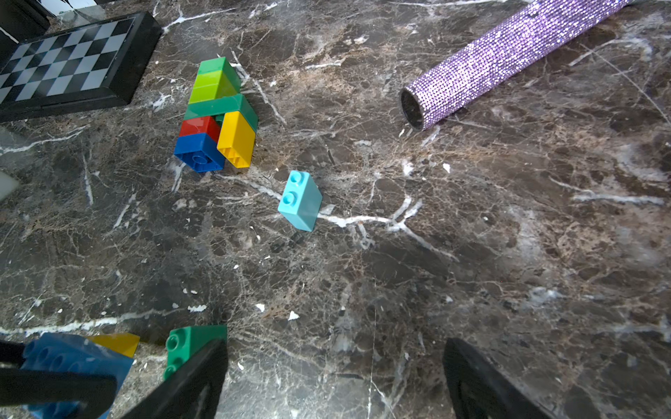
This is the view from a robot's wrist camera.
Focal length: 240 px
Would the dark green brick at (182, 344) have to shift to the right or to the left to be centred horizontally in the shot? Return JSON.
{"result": "right"}

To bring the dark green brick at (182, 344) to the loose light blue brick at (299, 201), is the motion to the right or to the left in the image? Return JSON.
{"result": "right"}

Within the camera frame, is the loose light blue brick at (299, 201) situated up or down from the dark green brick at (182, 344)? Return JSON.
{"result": "up"}

